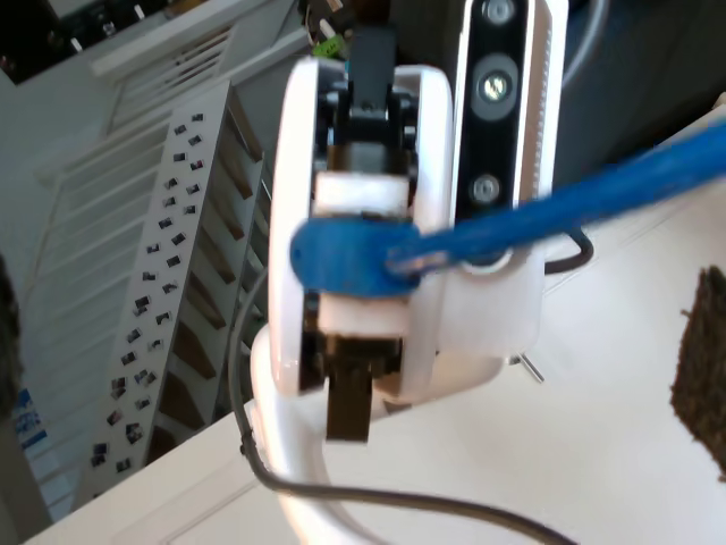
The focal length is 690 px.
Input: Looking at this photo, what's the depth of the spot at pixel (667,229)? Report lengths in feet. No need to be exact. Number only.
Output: 6
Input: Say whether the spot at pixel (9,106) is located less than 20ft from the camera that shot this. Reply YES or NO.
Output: YES
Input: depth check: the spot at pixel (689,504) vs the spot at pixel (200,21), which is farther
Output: spot at pixel (200,21)
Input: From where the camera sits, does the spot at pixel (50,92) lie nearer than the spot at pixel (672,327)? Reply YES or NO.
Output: NO
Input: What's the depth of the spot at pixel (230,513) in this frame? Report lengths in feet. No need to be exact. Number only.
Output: 5
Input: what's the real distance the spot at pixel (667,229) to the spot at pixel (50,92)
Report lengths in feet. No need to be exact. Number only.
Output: 11
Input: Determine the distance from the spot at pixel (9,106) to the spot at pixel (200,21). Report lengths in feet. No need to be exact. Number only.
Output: 4
